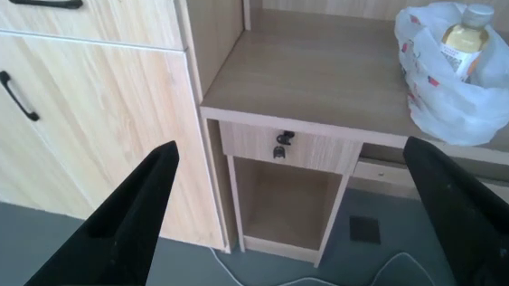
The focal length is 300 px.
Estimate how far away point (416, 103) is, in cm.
54.3
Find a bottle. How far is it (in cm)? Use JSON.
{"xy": [466, 37], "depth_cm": 47.0}
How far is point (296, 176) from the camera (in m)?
1.141
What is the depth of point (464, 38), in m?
0.471
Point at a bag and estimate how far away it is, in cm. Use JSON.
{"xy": [462, 110], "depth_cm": 46.6}
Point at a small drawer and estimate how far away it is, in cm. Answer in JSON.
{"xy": [315, 152], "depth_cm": 60.9}
